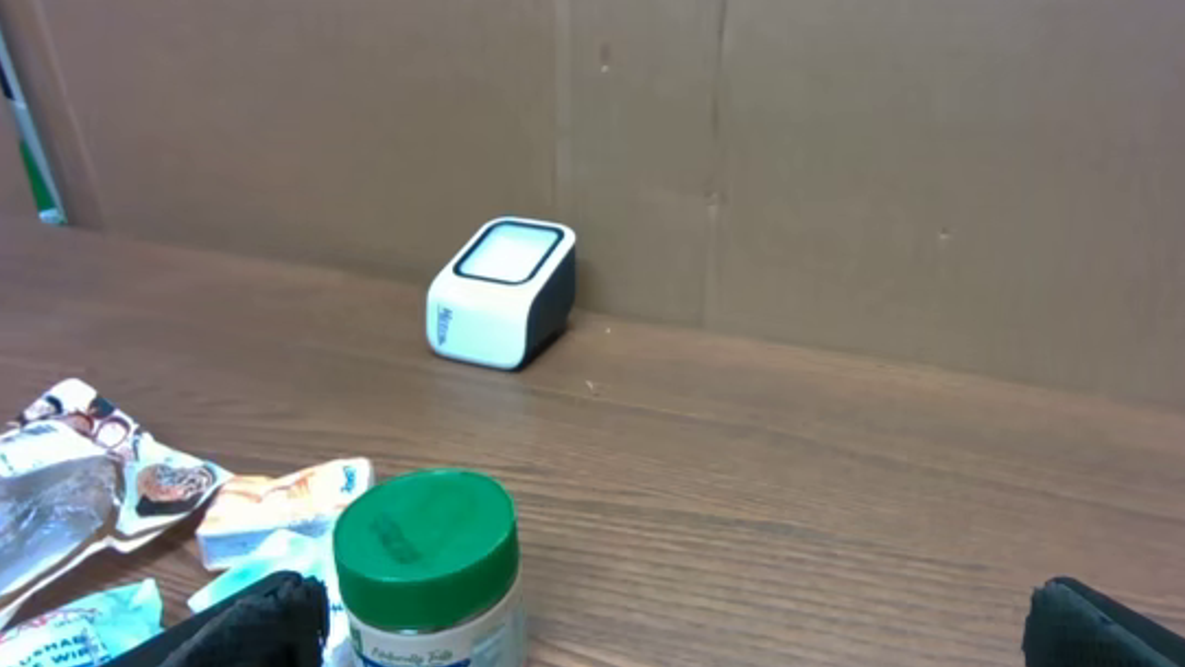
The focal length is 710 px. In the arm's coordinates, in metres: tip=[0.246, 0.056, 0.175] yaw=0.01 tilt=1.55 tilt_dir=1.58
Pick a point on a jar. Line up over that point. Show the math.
Jar: at (427, 604)
Spot straight below the gripper: below the image
Error right in the image ≈ -0.083 m
Error up in the image ≈ 0.107 m
Image right, in the arm's axes = (cos(yaw), sin(yaw)) = (cos(0.01), sin(0.01)) = (1.000, 0.010)
Image up, in the arm's axes = (-sin(yaw), cos(yaw)) = (-0.010, 1.000)
Move = error right · image right + error up · image up = -0.083 · (1.000, 0.010) + 0.107 · (-0.010, 1.000) = (-0.084, 0.106) m
Goal = tip + move = (0.246, 0.056) + (-0.084, 0.106) = (0.162, 0.162) m
Length of the move = √((-0.084)² + 0.106²) = 0.135 m
Lined up to begin with (within 0.02 m)? 0.135 ≥ 0.02, so no
